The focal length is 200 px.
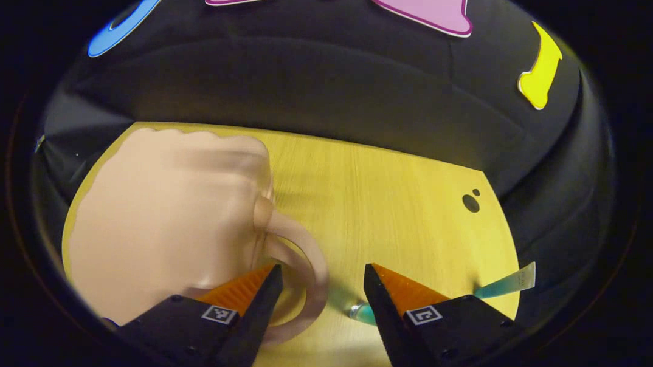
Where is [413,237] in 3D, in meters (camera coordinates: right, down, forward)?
(0.151, 0.107, 0.308)

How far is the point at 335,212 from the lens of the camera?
1.057 feet

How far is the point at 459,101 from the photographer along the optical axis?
0.844 ft

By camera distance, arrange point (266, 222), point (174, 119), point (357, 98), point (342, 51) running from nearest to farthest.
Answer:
point (266, 222) → point (342, 51) → point (357, 98) → point (174, 119)

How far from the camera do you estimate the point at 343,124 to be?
370 millimetres

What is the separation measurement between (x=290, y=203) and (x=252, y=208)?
6.21 inches

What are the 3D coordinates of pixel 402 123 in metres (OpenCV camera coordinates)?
(0.145, -0.130, 0.340)

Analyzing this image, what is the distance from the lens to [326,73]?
0.25 m

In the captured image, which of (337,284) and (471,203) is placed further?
(471,203)

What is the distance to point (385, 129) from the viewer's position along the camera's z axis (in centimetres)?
36.7

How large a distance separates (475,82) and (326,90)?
0.848ft

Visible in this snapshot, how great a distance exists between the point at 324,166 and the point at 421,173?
0.22 meters

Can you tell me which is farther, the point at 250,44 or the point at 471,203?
the point at 471,203

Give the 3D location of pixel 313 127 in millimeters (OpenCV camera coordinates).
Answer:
(-27, -129, 385)

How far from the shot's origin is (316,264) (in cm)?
16.6

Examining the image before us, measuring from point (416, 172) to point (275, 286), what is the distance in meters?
0.39

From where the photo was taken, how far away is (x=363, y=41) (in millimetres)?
192

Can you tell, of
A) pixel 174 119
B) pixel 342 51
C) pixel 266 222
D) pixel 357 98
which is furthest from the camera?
pixel 174 119

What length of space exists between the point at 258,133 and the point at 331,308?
41.3 cm

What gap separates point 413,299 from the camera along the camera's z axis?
0.08 meters

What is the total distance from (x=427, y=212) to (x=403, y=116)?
0.21 m

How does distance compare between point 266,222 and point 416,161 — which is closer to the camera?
point 266,222

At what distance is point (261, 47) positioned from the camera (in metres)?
0.20
